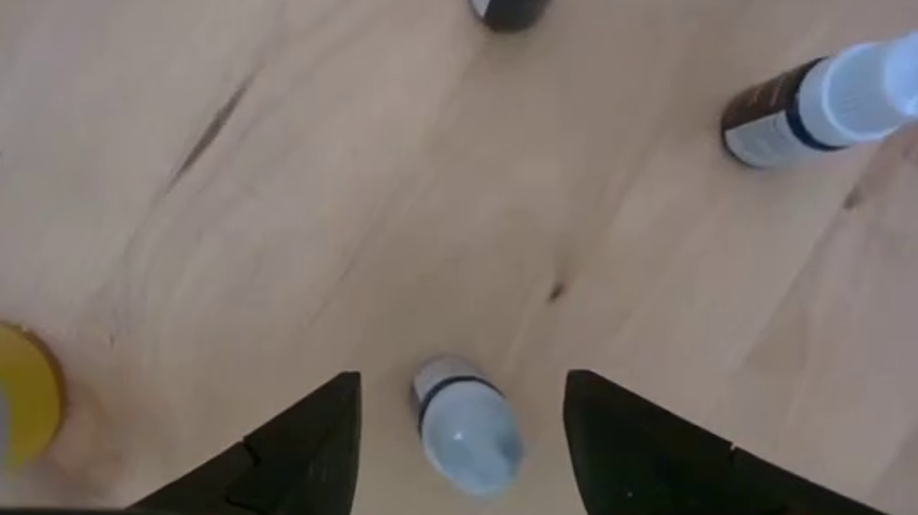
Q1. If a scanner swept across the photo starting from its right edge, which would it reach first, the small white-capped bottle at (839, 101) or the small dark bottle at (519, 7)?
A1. The small white-capped bottle

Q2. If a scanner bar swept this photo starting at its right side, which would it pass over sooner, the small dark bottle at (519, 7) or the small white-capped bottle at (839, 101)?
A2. The small white-capped bottle

